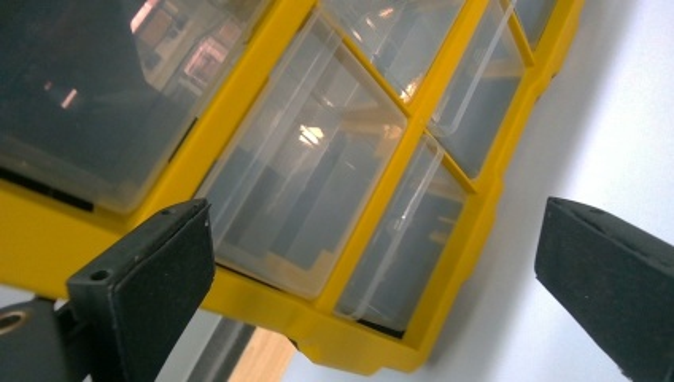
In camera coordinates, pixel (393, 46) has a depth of 192 millimetres.
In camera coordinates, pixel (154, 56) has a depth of 123 millimetres.
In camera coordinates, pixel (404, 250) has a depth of 227 millimetres.
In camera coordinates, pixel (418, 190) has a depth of 205 millimetres.
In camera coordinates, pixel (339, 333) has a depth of 182 millimetres.
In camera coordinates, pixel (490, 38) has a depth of 225 millimetres.
